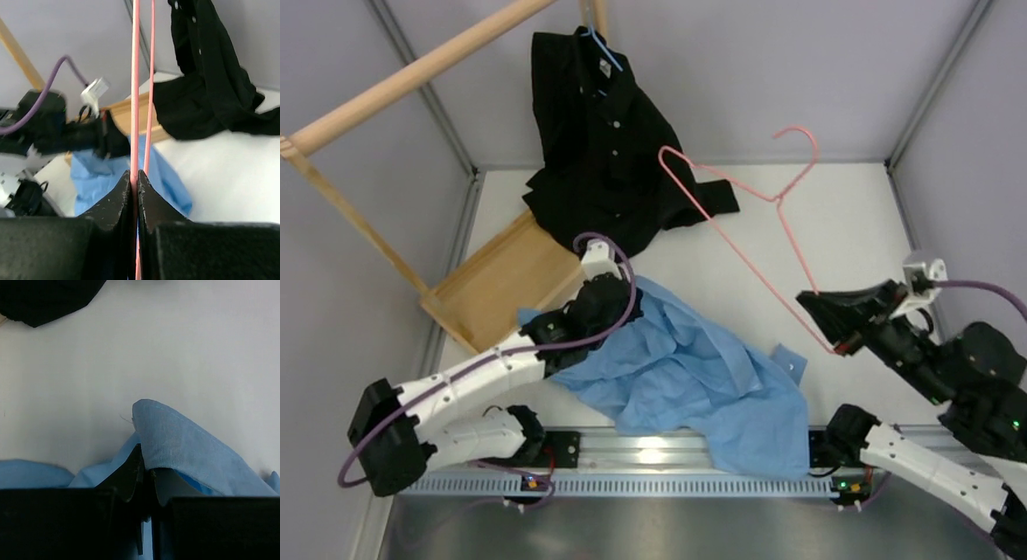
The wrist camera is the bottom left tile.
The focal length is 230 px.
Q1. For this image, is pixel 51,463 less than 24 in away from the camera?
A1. yes

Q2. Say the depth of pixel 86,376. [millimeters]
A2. Its depth is about 304 mm.

